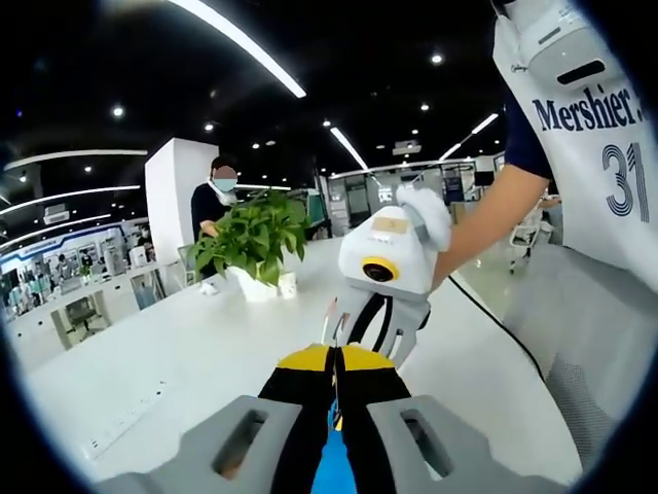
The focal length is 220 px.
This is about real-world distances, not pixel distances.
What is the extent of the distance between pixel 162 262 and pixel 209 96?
2400mm

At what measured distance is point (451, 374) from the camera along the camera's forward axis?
0.772ft

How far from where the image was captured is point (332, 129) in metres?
3.771

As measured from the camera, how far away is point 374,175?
5083 mm

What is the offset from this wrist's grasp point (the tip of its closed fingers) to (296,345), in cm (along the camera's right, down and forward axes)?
(-7.4, 13.1, 27.4)

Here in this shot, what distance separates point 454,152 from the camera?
4.886 metres

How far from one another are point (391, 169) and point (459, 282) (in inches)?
204.00

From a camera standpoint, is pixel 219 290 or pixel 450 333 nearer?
pixel 450 333

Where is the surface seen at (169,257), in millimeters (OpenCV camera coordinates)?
(-2411, 145, 2534)

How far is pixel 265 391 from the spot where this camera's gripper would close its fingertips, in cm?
6.0

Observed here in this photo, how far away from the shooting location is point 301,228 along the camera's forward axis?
2.118 feet

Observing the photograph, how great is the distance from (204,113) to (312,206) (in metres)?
2.369

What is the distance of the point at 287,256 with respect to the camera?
1344mm

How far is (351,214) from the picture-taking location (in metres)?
5.237

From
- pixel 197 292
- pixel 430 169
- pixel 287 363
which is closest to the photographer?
pixel 287 363

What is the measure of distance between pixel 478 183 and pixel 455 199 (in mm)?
1112

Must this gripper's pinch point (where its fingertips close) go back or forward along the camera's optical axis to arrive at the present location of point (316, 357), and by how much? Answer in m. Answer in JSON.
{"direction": "back", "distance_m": 0.020}

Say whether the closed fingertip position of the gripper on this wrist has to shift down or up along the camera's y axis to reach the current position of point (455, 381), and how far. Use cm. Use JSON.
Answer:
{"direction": "down", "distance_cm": 12.3}

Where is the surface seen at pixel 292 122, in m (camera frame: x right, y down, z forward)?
(-0.705, -2.201, 3.324)

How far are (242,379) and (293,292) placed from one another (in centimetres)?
37.0

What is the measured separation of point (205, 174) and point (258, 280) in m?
3.164

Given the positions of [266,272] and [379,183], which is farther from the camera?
[379,183]

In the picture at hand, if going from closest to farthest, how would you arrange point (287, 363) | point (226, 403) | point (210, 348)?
1. point (287, 363)
2. point (226, 403)
3. point (210, 348)

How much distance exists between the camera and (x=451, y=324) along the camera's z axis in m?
0.353

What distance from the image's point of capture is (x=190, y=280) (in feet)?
7.764

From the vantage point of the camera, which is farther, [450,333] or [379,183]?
[379,183]

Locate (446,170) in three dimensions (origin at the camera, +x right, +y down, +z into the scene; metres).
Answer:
(3.036, -2.065, 4.934)
